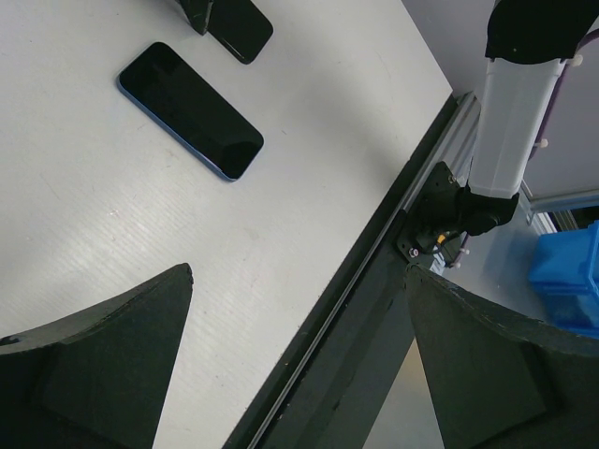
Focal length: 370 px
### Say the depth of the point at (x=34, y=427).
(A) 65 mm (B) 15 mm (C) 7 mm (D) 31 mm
A

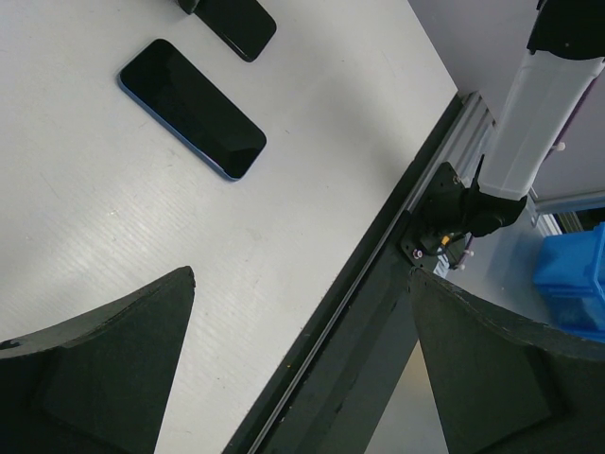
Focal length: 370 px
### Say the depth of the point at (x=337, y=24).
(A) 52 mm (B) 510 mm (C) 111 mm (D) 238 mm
B

